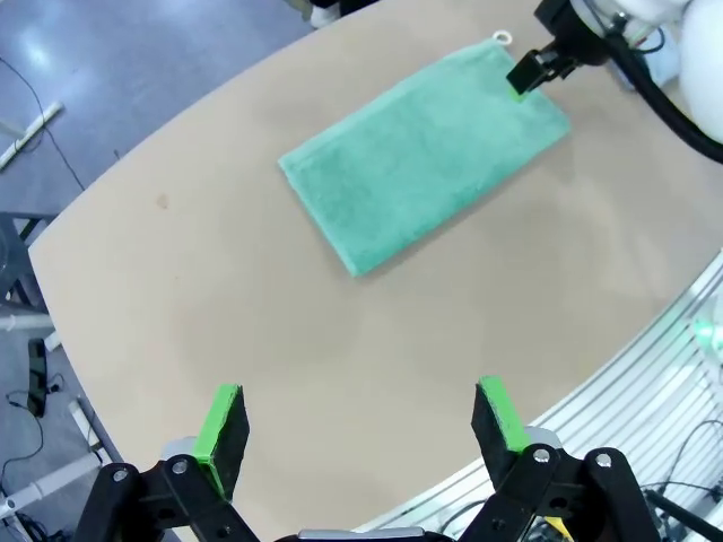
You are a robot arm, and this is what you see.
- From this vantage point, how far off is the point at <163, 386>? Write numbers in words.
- forty-eight centimetres
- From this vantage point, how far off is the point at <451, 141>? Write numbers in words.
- forty-nine centimetres
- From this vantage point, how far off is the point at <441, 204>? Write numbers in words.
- forty-eight centimetres
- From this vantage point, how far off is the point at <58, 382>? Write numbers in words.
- one hundred thirty-nine centimetres
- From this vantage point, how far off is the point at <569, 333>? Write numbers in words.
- forty-seven centimetres
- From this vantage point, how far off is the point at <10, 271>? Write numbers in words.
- one hundred two centimetres
